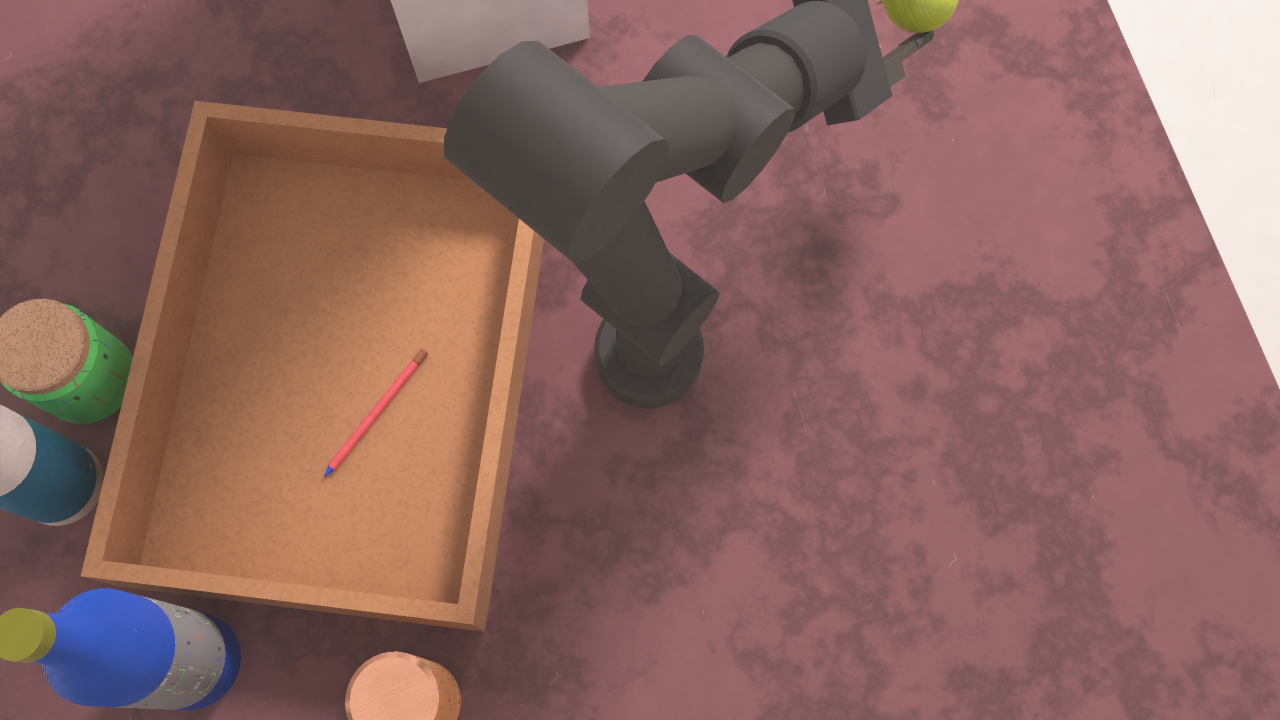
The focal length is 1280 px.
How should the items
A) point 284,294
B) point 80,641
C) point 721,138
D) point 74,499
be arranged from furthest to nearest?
1. point 284,294
2. point 74,499
3. point 80,641
4. point 721,138

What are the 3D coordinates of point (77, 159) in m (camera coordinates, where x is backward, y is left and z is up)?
(-1.143, 0.503, 0.179)

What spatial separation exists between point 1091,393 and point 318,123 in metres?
0.690

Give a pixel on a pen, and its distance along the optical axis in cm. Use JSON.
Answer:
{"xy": [376, 411], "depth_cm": 106.8}

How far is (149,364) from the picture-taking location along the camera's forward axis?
3.328 feet

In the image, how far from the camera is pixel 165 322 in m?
1.036

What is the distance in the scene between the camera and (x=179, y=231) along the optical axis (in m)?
1.044

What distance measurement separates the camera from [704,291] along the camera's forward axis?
90.9 cm

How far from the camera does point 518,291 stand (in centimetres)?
102.9

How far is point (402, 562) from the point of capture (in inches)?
40.97

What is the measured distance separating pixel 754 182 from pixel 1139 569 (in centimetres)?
45.8

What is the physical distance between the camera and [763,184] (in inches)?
44.72

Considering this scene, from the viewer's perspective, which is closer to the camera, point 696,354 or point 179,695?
point 179,695

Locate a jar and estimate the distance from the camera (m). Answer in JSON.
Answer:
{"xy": [62, 361], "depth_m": 0.982}

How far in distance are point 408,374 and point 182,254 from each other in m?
0.209

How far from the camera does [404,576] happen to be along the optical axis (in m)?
1.038

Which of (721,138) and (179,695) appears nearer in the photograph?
(721,138)

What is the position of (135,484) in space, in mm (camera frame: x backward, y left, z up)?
(-1014, 400, -99)

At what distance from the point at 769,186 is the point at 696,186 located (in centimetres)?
6.5
